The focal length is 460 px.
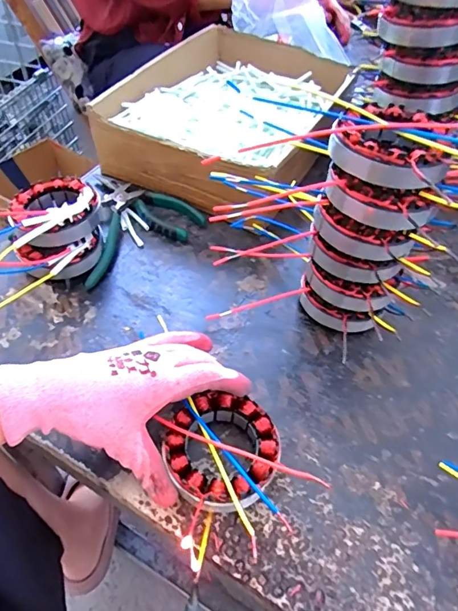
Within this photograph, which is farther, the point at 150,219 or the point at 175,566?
the point at 175,566

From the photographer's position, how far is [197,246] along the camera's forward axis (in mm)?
519

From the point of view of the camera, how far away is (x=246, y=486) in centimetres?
31.9

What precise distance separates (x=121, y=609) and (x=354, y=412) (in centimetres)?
62.5

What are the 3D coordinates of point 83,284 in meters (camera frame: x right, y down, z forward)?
(-0.148, -0.021, 0.464)

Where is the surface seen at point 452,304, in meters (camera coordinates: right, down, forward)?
(0.236, -0.001, 0.483)

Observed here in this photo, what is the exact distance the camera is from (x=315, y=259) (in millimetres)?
404

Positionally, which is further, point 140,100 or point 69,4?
point 69,4

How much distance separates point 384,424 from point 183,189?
33.9 centimetres

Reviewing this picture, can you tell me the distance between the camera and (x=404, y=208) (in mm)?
326

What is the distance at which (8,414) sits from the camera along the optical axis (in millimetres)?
280

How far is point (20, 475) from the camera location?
16.53 inches

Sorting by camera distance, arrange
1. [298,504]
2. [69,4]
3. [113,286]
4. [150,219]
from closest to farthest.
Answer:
1. [298,504]
2. [113,286]
3. [150,219]
4. [69,4]

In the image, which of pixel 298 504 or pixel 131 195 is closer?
pixel 298 504

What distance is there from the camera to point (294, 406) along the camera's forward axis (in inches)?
15.62

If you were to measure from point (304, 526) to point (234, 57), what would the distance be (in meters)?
0.672

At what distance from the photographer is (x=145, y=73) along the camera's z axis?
58.7 cm

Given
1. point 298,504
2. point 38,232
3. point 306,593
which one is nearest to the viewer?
point 306,593

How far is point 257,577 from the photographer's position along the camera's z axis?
31.1cm

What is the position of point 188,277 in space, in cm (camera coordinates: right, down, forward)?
(-4.3, -2.9, 48.4)

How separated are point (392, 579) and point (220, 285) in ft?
0.974

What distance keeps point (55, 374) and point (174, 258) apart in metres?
0.230

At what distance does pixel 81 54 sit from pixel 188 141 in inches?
27.30
